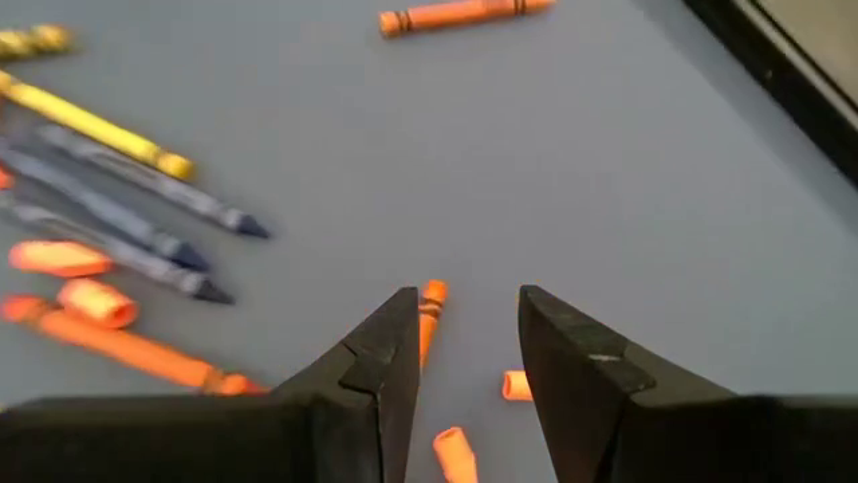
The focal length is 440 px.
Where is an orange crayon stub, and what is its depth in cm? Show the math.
Position in the image: (60, 259)
Edge pixels: (60, 275), (61, 242)
Size in pixels = √((61 - 60)² + (275 - 242)²) = 33 px
Real size ≈ 1.1 cm
Depth = focal length × real size / size in pixels = 440 × 1.1 / 33 = 14.7 cm
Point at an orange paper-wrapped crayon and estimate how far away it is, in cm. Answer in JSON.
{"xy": [418, 20], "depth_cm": 20.5}
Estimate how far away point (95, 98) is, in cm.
17.4
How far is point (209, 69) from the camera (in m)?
0.187
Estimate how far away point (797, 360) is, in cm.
18.9
